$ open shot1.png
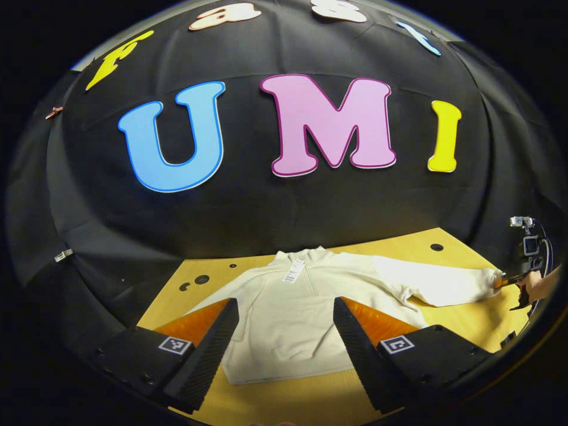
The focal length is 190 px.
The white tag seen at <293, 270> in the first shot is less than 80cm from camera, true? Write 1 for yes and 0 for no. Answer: 1
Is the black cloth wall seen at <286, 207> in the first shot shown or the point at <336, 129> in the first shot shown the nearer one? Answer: point at <336, 129> in the first shot shown
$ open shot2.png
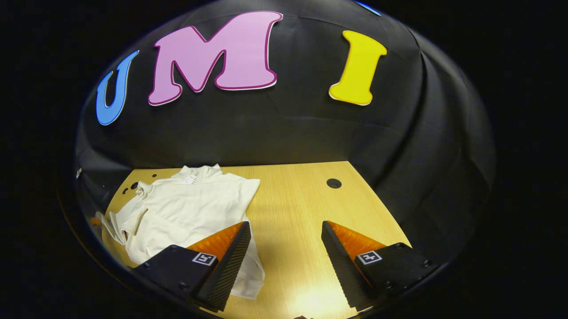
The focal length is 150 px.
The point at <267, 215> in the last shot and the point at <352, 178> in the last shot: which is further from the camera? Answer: point at <352, 178> in the last shot
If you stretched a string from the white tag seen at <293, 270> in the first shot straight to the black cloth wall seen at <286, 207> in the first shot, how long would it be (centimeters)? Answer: 22.7
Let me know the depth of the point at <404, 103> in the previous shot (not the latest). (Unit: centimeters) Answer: 37.1
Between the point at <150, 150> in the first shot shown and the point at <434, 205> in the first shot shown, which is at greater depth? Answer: point at <434, 205> in the first shot shown
